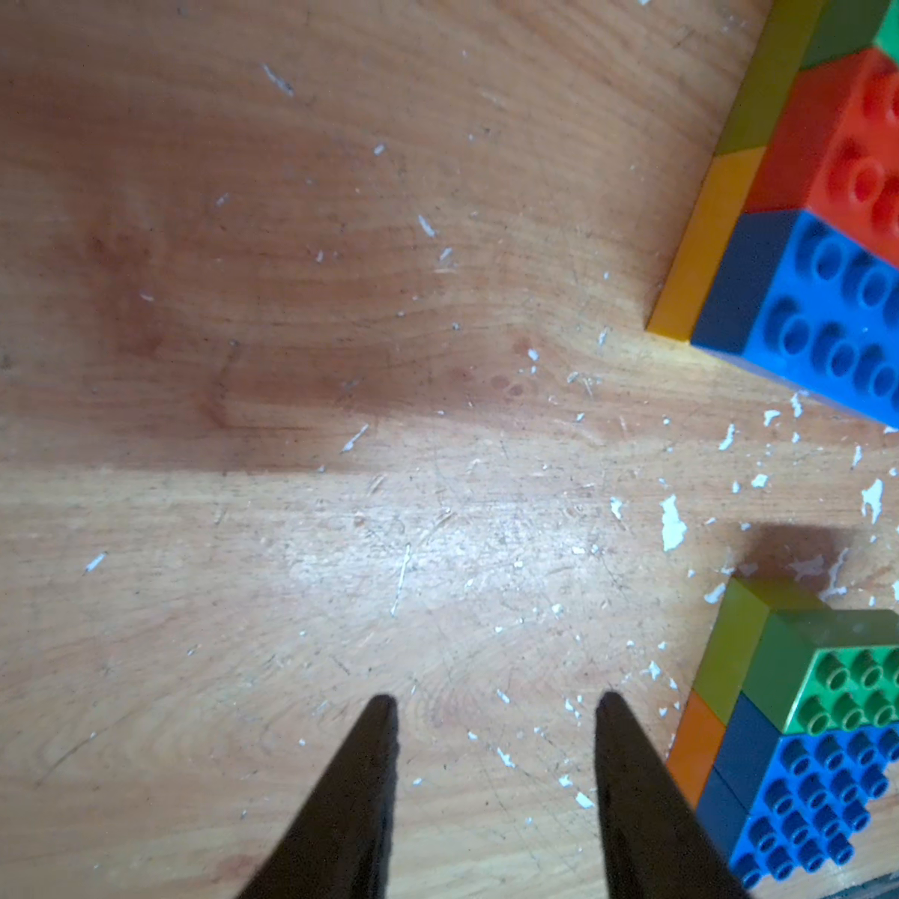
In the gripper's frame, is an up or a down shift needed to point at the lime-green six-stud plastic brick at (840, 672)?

down

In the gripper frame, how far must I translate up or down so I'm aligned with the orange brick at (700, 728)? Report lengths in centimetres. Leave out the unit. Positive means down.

9.7

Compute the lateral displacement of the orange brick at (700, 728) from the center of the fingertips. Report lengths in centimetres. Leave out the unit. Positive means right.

8.0

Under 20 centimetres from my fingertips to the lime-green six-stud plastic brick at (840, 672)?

Yes.

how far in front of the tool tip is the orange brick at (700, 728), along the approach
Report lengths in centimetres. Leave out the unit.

6.6

